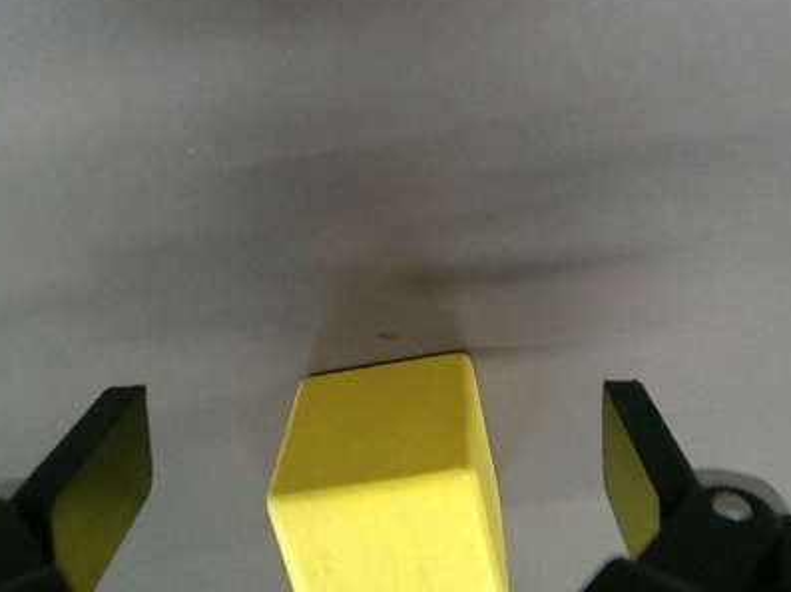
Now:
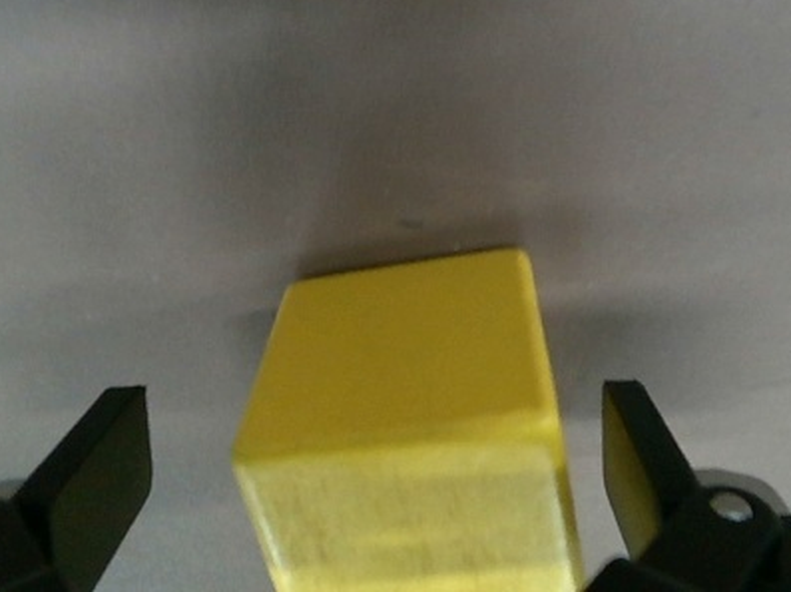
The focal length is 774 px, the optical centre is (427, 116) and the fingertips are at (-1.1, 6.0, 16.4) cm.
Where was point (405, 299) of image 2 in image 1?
[384, 391]
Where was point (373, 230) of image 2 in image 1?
[361, 341]
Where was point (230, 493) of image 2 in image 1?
[265, 531]
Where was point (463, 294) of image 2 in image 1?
[424, 387]
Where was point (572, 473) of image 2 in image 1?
[502, 516]
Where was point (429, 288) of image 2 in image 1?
[401, 382]
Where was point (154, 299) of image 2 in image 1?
[204, 391]
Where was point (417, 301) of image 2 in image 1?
[393, 392]
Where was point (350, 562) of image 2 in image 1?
[345, 574]
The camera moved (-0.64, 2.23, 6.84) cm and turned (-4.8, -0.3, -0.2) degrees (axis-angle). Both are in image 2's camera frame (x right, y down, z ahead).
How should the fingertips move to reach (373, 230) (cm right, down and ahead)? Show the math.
In image 1: (361, 341)
Lens distortion: small
Corrected for the turn = (361, 341) rotated by (4.8, 0.3, 0.2) degrees = (366, 272)
Shift in y = 272 - 230 = 42 px
Pixels from centre = 272 - 116 = 156 px
Depth = (focal length * move down - pixels from centre * move ahead) / shift = (774 * 2.23 - 156 * 6.84) / 42 = (1726.02 - 1067.04) / 42 = 658.98 / 42 = 15.7 cm
Right of the camera = (x - centre x) * depth / focal length = (373 - 427) * 15.7 / 774 = -1.1 cm
Down from the camera = (y - centre y) * depth / focal length = (230 - 116) * 15.7 / 774 = 2.3 cm
From the fingertips = (right, down, depth) - fingertips = (-1.1, 2.3, 15.7) - (-1.1, 6.0, 16.4) = (0.0, -3.7, -0.7) cm
Between the fingers? no
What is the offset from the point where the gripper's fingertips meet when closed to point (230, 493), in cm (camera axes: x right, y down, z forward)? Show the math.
In image 1: (265, 531)
Lens distortion: too large to triangulate
Depth by eye ~ 18.2 cm
Right of the camera = (x - centre x) * depth / focal length = (230 - 427) * 18.2 / 774 = -4.6 cm
Down from the camera = (y - centre y) * depth / focal length = (493 - 116) * 18.2 / 774 = 8.9 cm
From the fingertips = (right, down, depth) - fingertips = (-4.6, 8.9, 18.2) - (-1.1, 6.0, 16.4) = (-3.5, 2.9, 1.8) cm
Between the fingers? no
